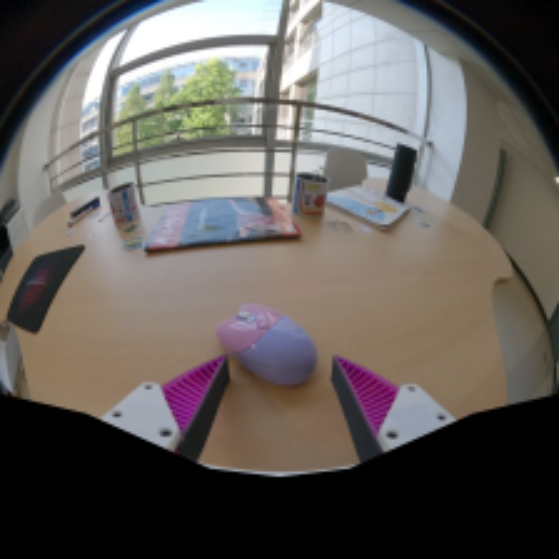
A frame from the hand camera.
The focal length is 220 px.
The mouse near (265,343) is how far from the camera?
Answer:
Approximately 17.9 cm
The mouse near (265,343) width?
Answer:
Approximately 5.7 cm
